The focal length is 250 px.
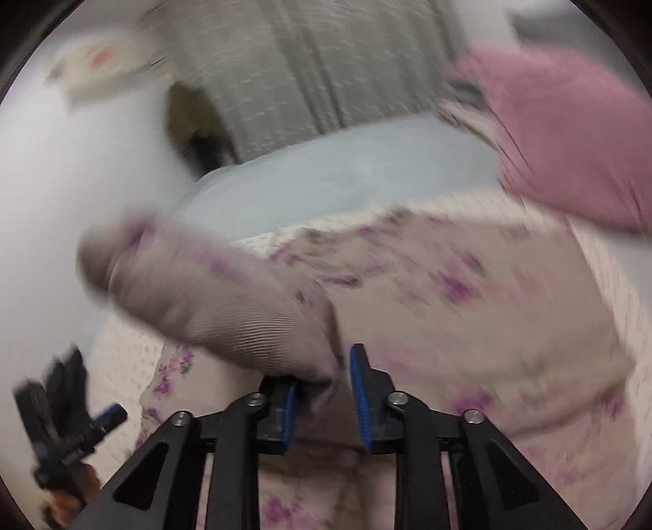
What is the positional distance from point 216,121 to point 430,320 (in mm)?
2317

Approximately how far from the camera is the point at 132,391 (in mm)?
314

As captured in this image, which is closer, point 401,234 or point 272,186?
point 401,234

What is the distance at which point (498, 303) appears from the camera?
18.4cm

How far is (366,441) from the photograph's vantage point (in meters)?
0.064

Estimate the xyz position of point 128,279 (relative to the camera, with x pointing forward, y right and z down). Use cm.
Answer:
(6.5, -6.8, -0.1)

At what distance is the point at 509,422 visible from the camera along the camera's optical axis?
127 millimetres

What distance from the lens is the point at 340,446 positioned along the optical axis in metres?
0.159

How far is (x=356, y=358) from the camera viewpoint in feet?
0.331

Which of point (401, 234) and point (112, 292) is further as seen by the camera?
point (401, 234)

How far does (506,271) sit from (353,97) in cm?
207.0

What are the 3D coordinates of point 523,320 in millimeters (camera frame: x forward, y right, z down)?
(160, 164, 32)

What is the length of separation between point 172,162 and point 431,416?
2.334 m

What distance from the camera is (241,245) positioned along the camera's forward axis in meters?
0.503

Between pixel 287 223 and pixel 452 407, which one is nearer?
pixel 452 407

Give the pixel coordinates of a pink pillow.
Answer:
[571, 135]

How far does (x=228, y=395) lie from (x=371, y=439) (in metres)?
0.153

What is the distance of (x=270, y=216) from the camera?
55.4 cm
